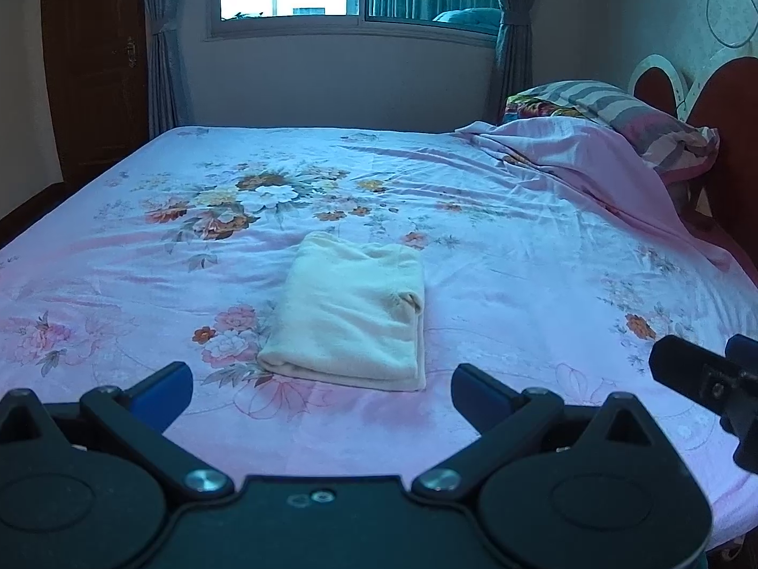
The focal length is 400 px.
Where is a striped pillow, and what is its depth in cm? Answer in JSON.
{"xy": [628, 113], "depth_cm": 86.1}
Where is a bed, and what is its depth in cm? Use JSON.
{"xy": [67, 294], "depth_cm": 57.2}
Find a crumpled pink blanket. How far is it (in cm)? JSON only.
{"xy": [580, 161], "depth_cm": 87.7}
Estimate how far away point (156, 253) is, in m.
0.68
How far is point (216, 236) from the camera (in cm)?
72.9
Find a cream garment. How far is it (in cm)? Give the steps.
Pixel: (350, 321)
Edge pixels: (277, 300), (423, 322)
Apparent size = √((423 − 277)² + (322 − 300)²) = 148 px
True size ≈ 18.6 cm
Distance from the camera = focal length × true size ÷ apparent size = 400 × 18.6 ÷ 148 = 50.3 cm
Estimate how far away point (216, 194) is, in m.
0.90
